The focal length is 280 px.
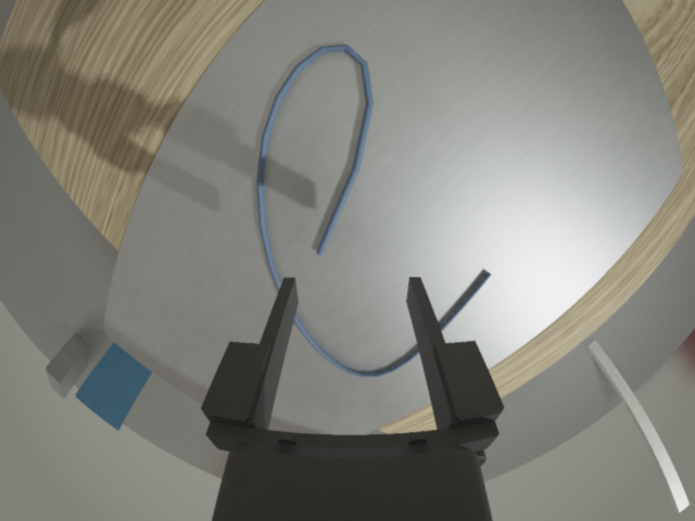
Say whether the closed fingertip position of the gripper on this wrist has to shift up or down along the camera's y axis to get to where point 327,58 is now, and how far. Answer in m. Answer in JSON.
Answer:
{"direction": "up", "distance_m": 0.130}

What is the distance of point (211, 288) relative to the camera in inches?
8.07

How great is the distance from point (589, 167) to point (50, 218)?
93.32 inches

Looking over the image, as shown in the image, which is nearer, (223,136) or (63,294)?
(223,136)

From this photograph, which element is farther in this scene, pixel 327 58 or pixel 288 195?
pixel 288 195

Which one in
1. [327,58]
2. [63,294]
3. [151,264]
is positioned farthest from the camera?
[63,294]

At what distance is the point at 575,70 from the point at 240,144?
238 millimetres

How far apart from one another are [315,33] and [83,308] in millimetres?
2451

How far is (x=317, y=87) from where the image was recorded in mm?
137

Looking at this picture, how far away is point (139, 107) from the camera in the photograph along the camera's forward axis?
0.449ft

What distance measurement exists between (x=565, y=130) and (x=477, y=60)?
0.081 metres

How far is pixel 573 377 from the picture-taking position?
63.02 inches

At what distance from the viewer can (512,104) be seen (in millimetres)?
133

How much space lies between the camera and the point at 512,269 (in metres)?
0.189

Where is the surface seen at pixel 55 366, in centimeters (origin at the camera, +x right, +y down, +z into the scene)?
(-242.6, 88.1, 123.6)

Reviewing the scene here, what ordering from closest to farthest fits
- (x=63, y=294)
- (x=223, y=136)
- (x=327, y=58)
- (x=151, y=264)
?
1. (x=327, y=58)
2. (x=223, y=136)
3. (x=151, y=264)
4. (x=63, y=294)

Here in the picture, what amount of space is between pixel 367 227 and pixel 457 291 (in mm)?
87

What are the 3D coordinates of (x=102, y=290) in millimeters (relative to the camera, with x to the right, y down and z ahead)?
(-1606, 196, 1300)

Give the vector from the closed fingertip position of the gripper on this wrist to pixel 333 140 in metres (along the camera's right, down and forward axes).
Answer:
(-0.010, -0.085, 0.011)

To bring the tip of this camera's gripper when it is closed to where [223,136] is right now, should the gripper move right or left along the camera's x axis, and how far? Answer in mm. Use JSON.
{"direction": "left", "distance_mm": 81}

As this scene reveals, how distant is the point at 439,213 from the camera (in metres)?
0.171

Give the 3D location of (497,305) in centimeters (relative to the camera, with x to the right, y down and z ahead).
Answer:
(12.6, 3.8, 20.5)

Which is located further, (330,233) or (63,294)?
(63,294)

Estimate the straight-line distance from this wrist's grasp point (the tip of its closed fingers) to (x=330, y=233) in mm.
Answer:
50

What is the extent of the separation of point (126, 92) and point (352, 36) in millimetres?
166

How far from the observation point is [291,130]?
14.9 cm

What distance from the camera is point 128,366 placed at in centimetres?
138.0
